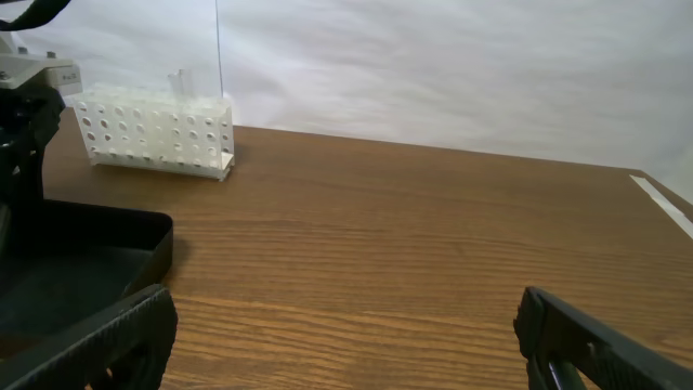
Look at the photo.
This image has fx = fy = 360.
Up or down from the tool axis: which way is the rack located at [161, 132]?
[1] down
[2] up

[1] down

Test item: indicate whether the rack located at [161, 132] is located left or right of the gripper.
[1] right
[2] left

[2] left

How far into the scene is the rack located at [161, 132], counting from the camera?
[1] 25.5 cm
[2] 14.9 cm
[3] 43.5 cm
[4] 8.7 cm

[3] 43.5 cm

